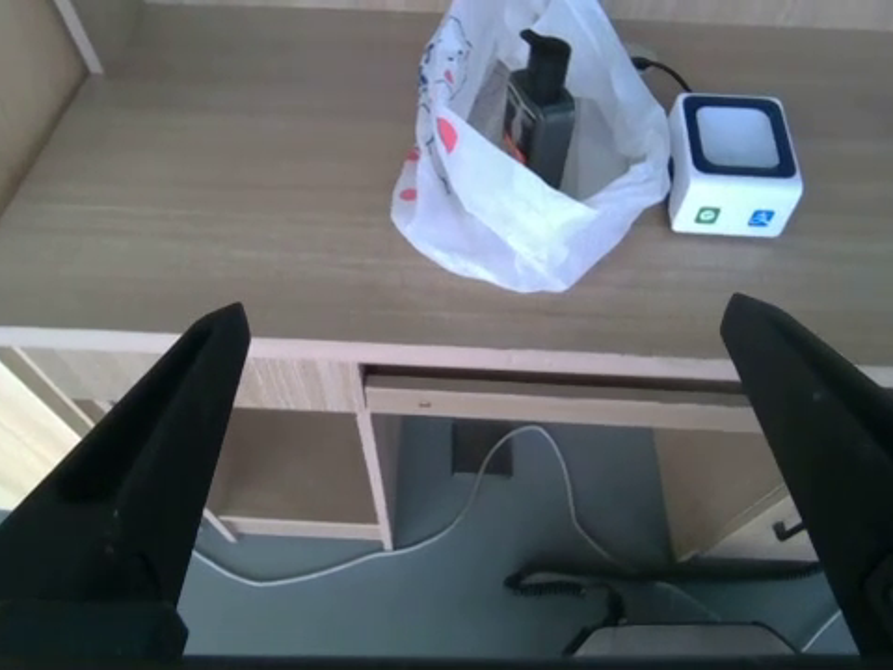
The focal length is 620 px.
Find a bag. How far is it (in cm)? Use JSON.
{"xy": [514, 233], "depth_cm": 43.8}
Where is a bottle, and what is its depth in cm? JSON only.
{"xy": [540, 108], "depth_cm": 46.7}
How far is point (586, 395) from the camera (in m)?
0.55
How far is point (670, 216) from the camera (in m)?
0.53
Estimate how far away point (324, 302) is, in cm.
48.0
